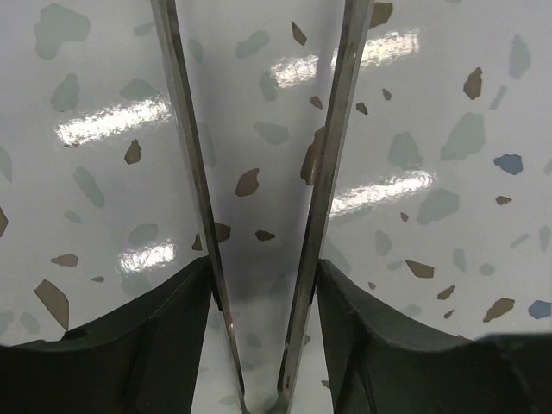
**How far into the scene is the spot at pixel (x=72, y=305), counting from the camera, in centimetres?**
about 15.4 centimetres

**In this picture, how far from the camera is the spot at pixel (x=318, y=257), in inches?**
about 6.3 inches

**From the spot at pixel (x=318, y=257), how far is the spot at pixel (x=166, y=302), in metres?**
about 0.083 metres

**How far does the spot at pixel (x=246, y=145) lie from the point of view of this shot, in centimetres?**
about 14.1 centimetres

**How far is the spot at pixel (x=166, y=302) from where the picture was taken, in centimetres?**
about 9.3 centimetres

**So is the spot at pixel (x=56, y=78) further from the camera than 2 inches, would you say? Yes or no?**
yes

